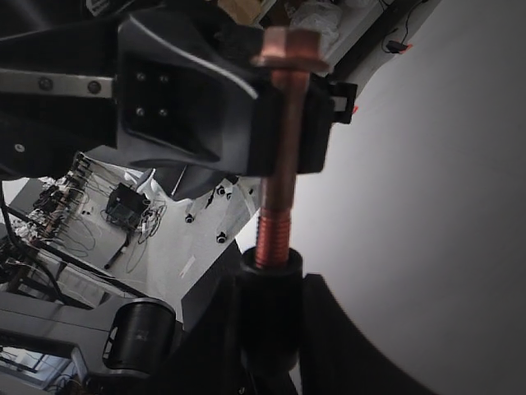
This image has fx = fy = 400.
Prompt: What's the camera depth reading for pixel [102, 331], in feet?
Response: 1.4

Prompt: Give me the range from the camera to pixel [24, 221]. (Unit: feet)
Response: 10.9

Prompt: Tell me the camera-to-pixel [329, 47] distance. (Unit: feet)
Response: 7.8

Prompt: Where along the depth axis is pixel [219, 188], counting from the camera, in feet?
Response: 9.5

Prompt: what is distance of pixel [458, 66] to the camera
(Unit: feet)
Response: 1.7

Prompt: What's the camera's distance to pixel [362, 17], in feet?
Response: 7.5

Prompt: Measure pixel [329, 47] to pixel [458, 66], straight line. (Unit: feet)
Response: 6.4

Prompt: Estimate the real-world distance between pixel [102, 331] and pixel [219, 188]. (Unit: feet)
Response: 8.1

